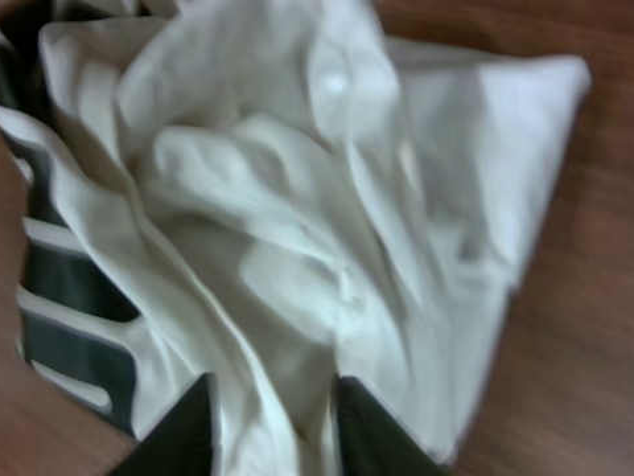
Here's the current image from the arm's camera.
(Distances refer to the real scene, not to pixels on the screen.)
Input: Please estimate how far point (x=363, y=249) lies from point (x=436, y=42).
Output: 8.1 centimeters
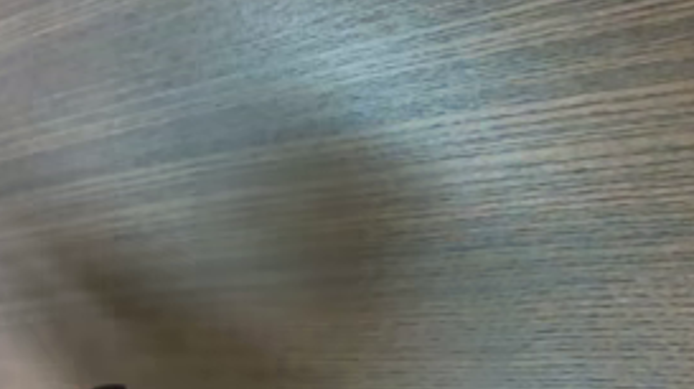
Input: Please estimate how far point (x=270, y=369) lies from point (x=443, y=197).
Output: 9.3 centimeters
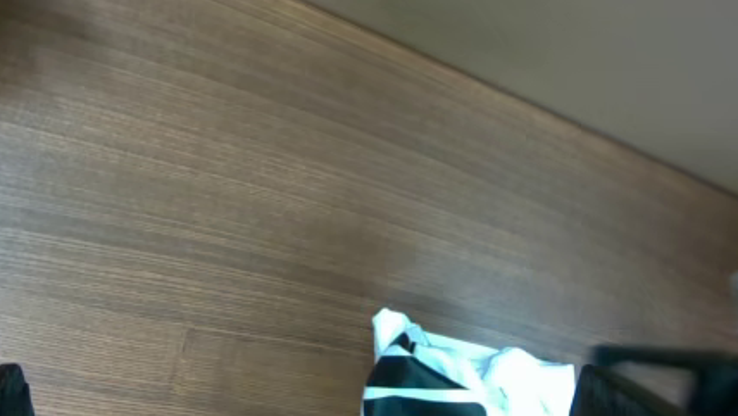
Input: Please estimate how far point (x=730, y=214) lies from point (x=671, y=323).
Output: 18.3 centimeters
